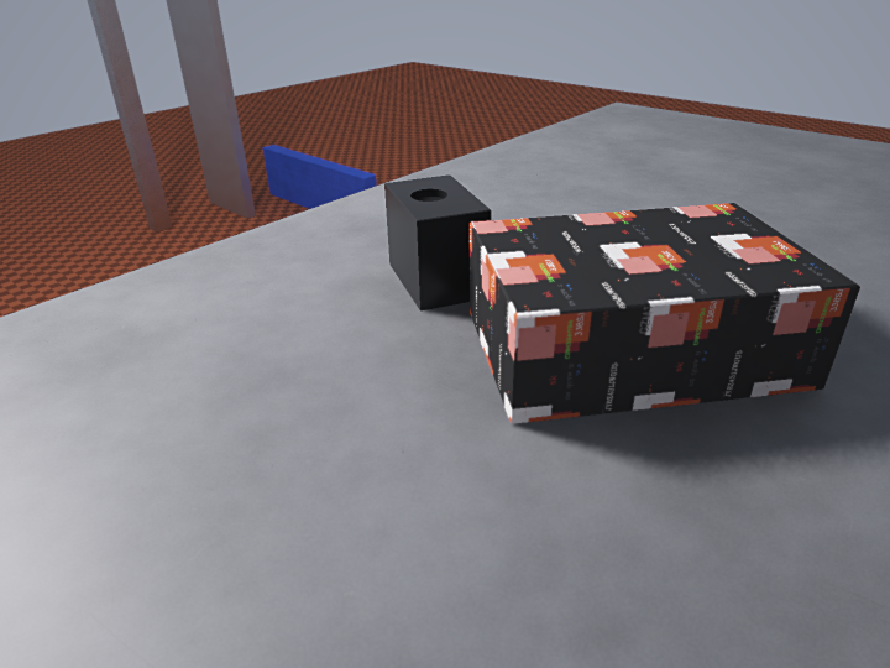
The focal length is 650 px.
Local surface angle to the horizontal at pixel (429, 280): 90°
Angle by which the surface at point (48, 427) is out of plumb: 90°
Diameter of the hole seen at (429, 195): 2.0 cm
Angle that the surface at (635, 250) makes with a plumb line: 90°
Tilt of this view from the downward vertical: 58°
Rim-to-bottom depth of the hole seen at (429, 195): 0.4 cm
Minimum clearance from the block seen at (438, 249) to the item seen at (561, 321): 1.1 cm
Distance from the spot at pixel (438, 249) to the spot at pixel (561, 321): 10.9 cm
